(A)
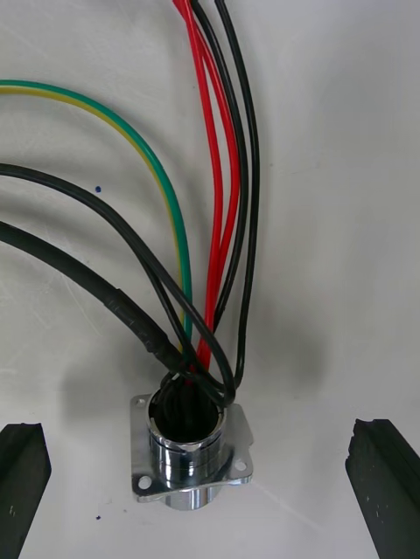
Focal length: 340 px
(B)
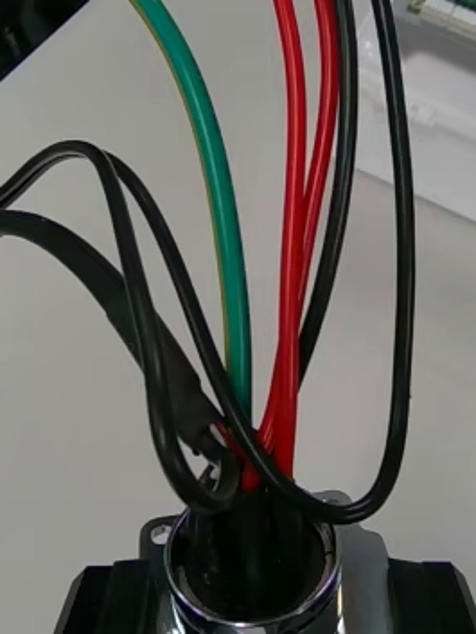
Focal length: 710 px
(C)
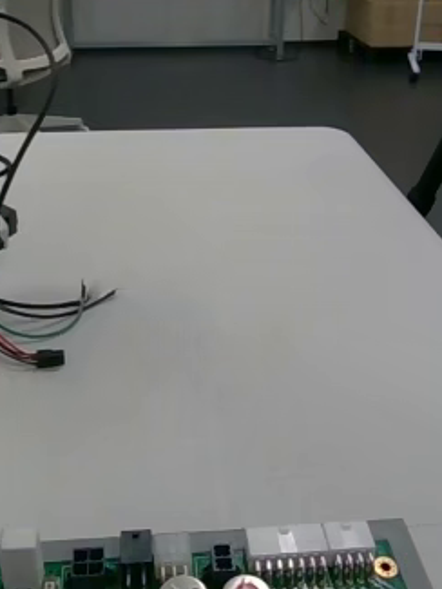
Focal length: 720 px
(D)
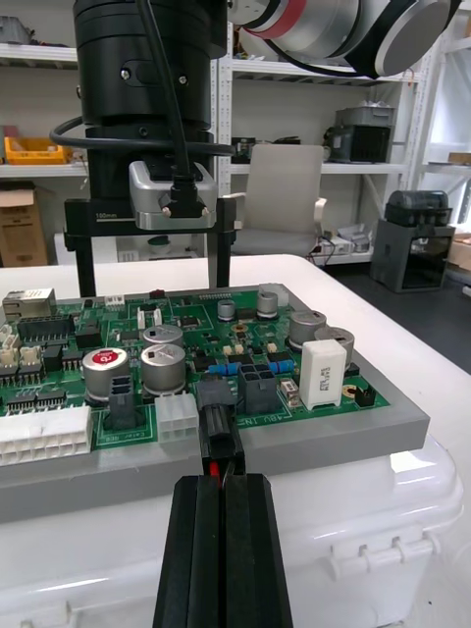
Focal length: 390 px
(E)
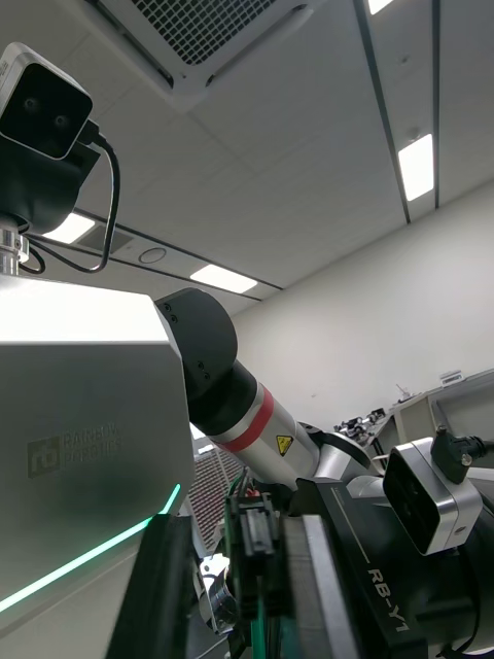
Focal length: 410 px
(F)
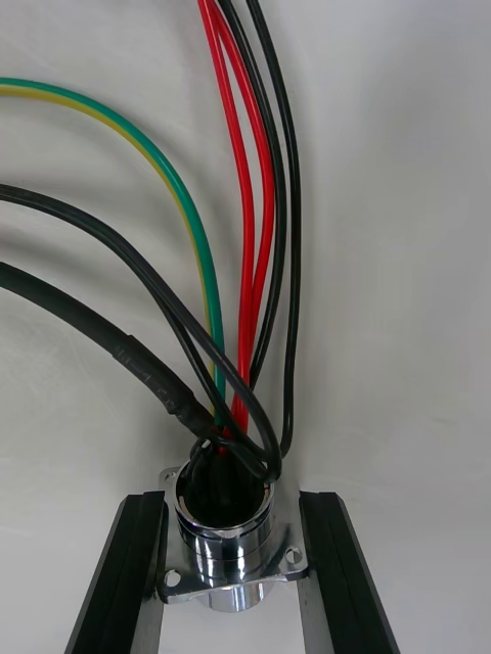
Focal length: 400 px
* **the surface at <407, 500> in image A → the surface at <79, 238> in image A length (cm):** 10.4
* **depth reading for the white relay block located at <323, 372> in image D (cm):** 14.1
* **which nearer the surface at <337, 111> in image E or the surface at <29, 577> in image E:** surface at <29, 577> in image E
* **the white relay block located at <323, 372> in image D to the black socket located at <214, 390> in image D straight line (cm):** 4.0
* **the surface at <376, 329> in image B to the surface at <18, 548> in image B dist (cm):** 25.7
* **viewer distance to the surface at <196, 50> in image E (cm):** 170.2
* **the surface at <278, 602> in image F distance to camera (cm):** 11.3
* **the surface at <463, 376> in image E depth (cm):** 426.2
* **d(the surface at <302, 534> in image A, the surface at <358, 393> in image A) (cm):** 6.0
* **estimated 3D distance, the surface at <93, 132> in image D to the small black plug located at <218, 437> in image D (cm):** 21.2
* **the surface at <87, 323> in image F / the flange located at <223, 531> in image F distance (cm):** 5.0
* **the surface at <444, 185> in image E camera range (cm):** 406.5
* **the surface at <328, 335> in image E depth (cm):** 503.1
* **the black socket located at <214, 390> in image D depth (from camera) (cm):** 13.9
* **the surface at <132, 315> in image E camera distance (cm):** 26.0
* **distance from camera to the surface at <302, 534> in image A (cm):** 12.6
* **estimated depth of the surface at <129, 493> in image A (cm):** 11.8
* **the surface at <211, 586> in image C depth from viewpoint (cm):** 27.6
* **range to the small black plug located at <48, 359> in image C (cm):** 63.9
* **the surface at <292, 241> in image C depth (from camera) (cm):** 86.3
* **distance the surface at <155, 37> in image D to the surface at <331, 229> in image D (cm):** 330.7
